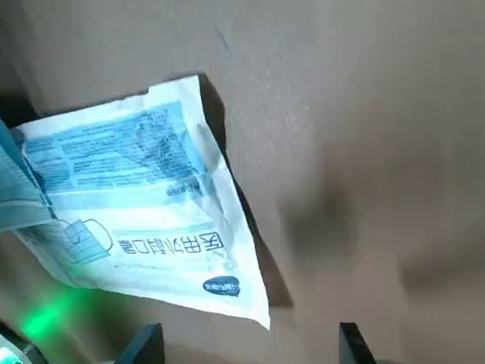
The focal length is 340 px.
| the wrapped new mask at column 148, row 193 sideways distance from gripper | left by 2.4 inches |
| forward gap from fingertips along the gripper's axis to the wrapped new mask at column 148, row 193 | 1.5 inches |
